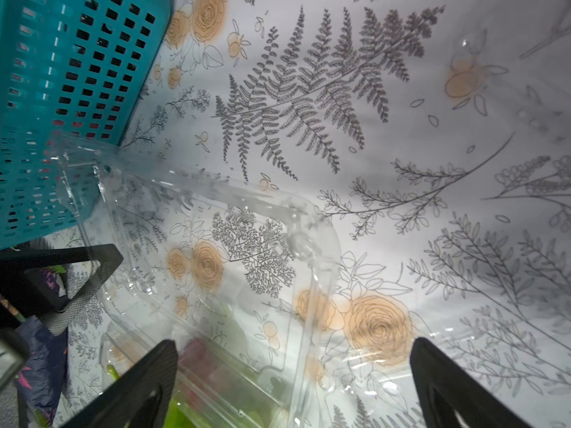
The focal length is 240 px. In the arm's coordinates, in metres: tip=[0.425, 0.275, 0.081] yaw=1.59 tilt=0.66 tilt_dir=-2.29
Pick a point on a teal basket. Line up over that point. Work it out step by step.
Teal basket: at (19, 111)
Where the gripper would land: (344, 298)
Gap right in the picture ≈ -0.225 m
Gap up in the picture ≈ 0.118 m
Picture right, in the arm's axes = (cos(yaw), sin(yaw)) = (cos(1.59), sin(1.59)) = (-0.019, 1.000)
Picture up, in the arm's axes = (-sin(yaw), cos(yaw)) = (-1.000, -0.019)
Move = gap right · picture right + gap up · picture up = -0.225 · (-0.019, 1.000) + 0.118 · (-1.000, -0.019) = (-0.114, -0.227) m
Target = tip + move = (0.425, 0.275) + (-0.114, -0.227) = (0.311, 0.048) m
Length of the move = √((-0.114)² + (-0.227)²) = 0.254 m
Lined up before the move (within 0.02 m)? 0.254 ≥ 0.02, so no
